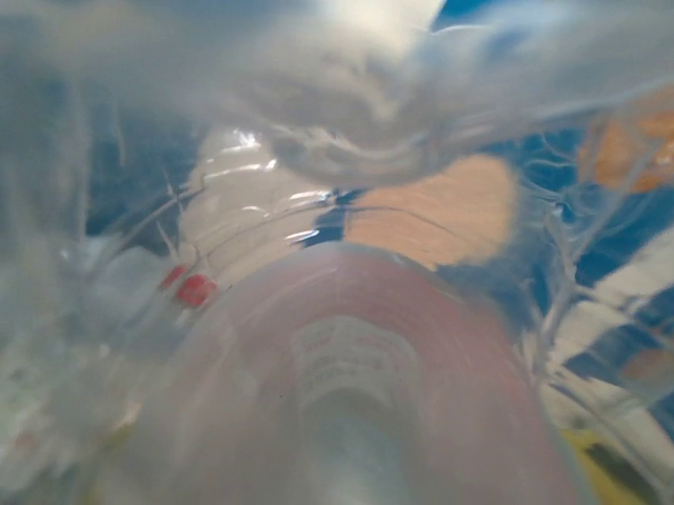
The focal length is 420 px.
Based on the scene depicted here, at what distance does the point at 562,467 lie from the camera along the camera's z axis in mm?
57

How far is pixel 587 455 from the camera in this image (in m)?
0.06
